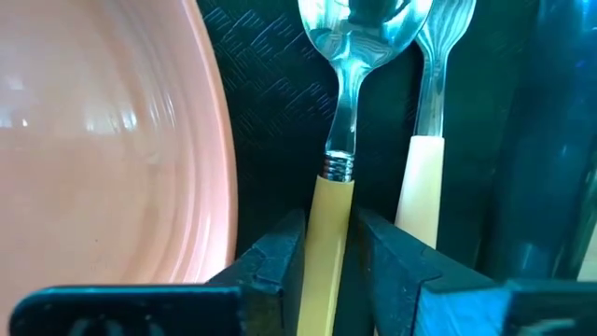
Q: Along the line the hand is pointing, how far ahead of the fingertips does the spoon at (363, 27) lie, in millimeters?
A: 8 millimeters.
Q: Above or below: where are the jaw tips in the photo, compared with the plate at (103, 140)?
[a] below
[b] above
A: a
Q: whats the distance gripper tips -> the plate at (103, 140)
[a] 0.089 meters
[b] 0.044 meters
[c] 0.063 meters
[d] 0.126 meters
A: a
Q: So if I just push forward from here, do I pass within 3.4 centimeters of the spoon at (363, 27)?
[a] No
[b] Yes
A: a
